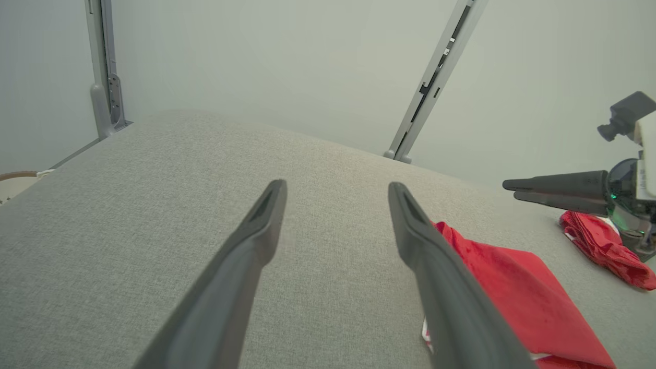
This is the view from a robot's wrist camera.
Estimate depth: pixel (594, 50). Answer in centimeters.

72.5cm.

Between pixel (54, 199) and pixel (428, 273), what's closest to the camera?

Pixel (428, 273).

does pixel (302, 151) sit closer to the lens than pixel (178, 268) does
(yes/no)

No.

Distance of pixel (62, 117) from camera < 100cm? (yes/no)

Yes.

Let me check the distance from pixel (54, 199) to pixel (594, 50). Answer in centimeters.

128.6cm.

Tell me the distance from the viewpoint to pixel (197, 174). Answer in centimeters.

34.1cm.

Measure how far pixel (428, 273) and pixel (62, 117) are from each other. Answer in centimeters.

90.9cm.

